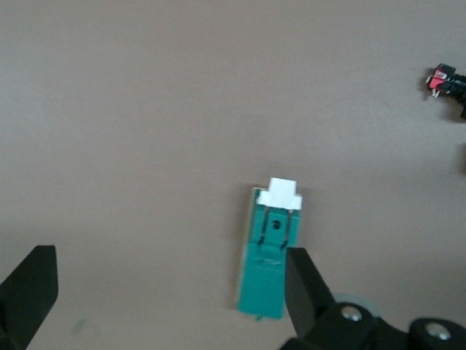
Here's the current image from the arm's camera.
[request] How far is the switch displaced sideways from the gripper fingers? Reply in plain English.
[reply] Roughly 8.5 centimeters to the right for the switch.
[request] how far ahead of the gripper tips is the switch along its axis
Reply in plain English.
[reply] About 20.6 centimeters along the axis.
